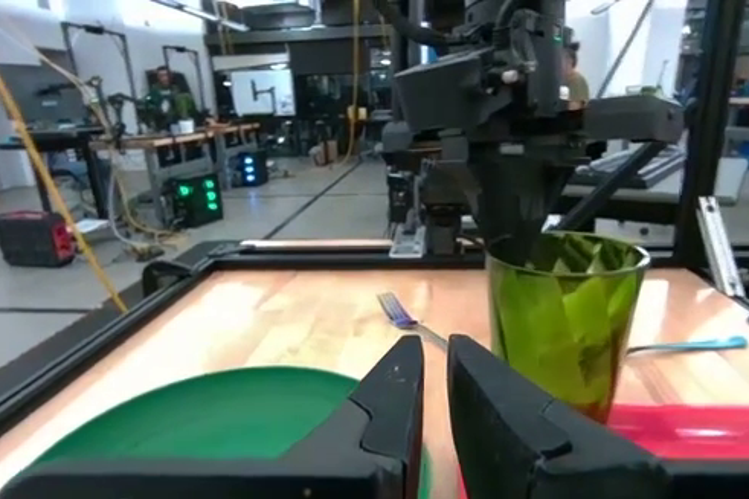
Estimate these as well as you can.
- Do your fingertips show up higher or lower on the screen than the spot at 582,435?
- higher
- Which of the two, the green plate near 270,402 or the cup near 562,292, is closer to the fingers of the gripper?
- the cup
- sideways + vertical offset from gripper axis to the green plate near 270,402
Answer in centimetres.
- left: 10.8 cm, down: 17.1 cm
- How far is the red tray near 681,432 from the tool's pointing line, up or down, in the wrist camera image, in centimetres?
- down: 17.3 cm
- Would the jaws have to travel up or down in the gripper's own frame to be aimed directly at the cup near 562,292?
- down
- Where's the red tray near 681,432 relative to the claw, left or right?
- right
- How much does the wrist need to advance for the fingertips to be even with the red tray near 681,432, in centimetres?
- around 20.5 cm
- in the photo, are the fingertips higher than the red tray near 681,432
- yes
